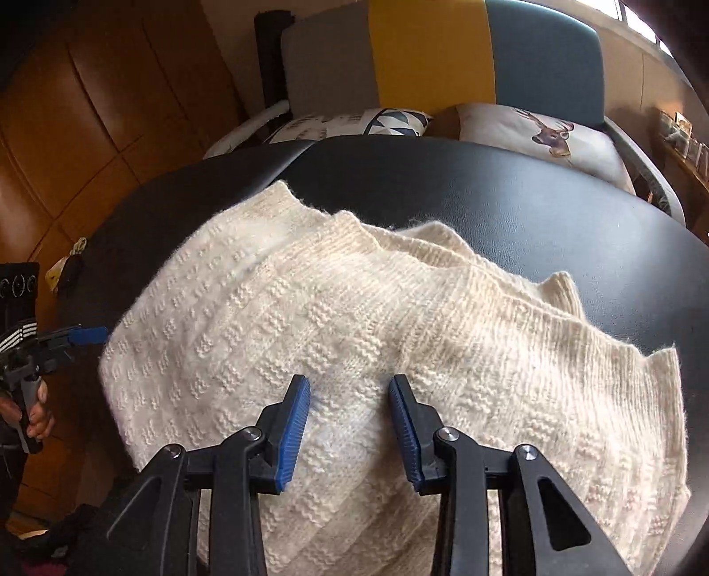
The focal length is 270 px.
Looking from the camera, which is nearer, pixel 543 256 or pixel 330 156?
pixel 543 256

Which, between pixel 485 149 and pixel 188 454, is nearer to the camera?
pixel 188 454

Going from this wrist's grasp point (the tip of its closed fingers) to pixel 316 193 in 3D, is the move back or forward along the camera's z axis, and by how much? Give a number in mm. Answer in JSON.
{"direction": "forward", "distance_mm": 170}

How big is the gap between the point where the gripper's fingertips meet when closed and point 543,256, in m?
0.19

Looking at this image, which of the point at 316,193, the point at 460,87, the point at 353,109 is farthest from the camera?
the point at 353,109

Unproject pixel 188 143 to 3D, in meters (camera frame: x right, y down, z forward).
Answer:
(-0.802, -0.827, 1.001)

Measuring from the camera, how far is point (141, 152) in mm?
791

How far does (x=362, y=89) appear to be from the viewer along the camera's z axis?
2.318 feet

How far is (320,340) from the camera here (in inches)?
5.60

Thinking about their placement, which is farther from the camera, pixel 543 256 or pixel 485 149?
pixel 485 149

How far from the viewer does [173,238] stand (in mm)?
327

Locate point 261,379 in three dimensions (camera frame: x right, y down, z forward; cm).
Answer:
(-4.6, 3.6, 13.2)

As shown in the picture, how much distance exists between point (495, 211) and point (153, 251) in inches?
17.62

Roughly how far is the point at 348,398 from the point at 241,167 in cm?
46.3

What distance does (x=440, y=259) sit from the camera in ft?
0.57

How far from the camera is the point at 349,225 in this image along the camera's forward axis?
198 mm

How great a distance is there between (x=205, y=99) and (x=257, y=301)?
152.2 cm

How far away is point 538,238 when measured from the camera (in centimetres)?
19.5

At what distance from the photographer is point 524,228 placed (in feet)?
0.67

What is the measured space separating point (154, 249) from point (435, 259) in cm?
38.8

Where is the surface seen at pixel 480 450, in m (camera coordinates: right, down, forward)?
(0.040, 0.043, 0.068)

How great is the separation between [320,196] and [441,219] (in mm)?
142

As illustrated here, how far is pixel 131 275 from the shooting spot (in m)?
0.31

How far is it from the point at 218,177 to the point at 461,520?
1.801ft

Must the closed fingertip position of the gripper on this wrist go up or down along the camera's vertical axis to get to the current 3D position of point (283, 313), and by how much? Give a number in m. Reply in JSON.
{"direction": "up", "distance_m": 0.033}

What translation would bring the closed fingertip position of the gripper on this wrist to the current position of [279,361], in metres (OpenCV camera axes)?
(-0.038, -0.009, 0.008)

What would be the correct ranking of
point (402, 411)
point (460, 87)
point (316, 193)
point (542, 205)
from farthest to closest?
point (460, 87)
point (316, 193)
point (542, 205)
point (402, 411)
